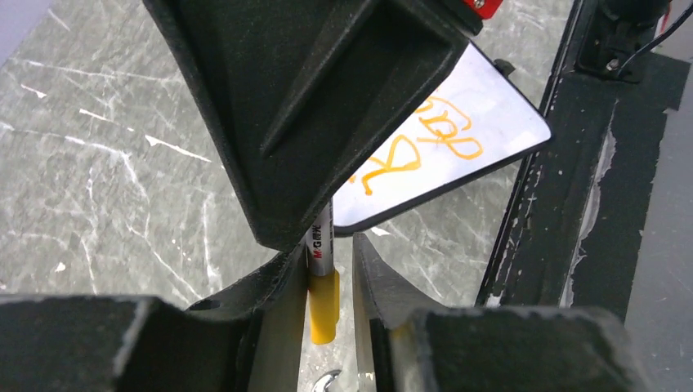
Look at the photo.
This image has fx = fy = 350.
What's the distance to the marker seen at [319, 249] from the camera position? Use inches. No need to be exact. 5 inches
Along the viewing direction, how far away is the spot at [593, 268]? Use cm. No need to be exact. 34 centimeters
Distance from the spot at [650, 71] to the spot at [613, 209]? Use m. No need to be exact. 0.18 meters
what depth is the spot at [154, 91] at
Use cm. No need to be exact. 46 centimeters
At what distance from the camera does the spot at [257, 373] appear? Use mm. 63 millimeters
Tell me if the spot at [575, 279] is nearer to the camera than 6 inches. no
